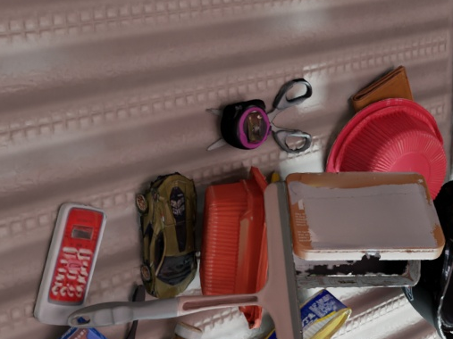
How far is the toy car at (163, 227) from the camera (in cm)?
96.3
